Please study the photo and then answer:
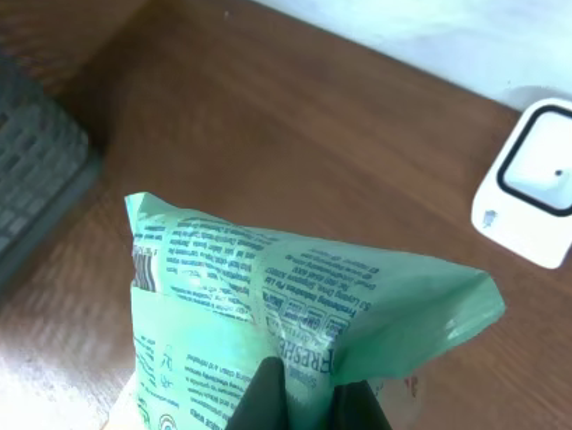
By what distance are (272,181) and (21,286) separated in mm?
409

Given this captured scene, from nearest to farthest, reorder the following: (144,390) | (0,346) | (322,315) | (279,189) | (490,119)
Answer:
(322,315), (144,390), (490,119), (279,189), (0,346)

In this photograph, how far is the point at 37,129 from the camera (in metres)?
0.617

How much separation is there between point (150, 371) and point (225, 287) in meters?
0.047

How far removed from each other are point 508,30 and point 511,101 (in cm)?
9.9

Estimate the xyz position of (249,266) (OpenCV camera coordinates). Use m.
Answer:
(-0.008, 0.012, 0.103)

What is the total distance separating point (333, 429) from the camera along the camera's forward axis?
0.077 meters

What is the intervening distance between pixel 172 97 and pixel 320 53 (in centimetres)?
25.3

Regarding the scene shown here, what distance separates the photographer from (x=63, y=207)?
0.702 m

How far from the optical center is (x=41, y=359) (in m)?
0.604

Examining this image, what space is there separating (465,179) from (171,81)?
51.0cm

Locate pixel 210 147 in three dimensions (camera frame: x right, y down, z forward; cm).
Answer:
(-10.7, -9.6, 65.7)

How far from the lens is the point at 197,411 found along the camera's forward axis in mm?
121

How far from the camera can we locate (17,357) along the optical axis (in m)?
0.622

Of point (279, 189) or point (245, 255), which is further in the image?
point (279, 189)

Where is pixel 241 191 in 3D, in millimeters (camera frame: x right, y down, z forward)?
(-58, -31, 598)

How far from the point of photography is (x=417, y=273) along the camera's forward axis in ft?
0.313

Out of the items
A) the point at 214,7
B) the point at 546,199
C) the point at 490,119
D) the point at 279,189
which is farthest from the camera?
the point at 214,7

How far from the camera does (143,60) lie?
0.822m

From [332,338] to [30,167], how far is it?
659 mm

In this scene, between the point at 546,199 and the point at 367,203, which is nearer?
the point at 546,199

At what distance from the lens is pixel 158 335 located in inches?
5.09
